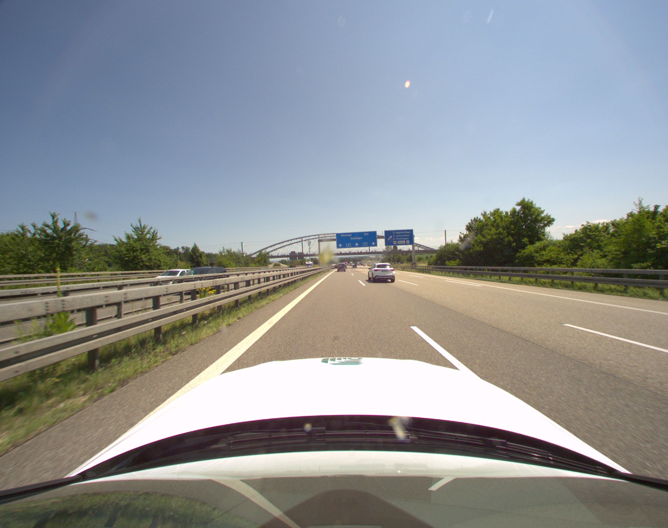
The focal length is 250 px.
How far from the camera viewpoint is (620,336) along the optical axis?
16.7 ft

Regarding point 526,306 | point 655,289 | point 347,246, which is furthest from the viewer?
point 347,246

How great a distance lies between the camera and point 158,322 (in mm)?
4651

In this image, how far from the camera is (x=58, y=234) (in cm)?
2279

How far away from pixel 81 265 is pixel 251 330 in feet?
98.2

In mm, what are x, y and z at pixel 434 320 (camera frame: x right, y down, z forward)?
(2759, 1518, 6803)

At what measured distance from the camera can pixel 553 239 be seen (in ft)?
73.2

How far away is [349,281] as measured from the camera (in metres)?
22.6

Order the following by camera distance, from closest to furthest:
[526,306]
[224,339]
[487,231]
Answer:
1. [224,339]
2. [526,306]
3. [487,231]

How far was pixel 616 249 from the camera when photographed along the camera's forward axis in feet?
51.0

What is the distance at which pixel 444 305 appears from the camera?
925 centimetres

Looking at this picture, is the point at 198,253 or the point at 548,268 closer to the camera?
the point at 548,268

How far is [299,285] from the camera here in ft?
61.6

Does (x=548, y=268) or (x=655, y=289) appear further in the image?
(x=548, y=268)

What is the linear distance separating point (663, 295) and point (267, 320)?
15725 mm

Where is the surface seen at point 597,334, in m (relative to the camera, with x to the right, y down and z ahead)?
(5.70, 1.49, 5.33)

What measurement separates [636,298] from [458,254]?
2760cm

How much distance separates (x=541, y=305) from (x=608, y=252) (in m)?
13.3

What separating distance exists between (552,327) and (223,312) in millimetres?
8768

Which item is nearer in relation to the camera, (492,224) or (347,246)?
(492,224)

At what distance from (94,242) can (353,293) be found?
2827 cm

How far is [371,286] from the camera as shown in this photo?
17.5 metres

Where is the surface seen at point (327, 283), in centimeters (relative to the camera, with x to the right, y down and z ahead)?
(-51, 161, 2124)
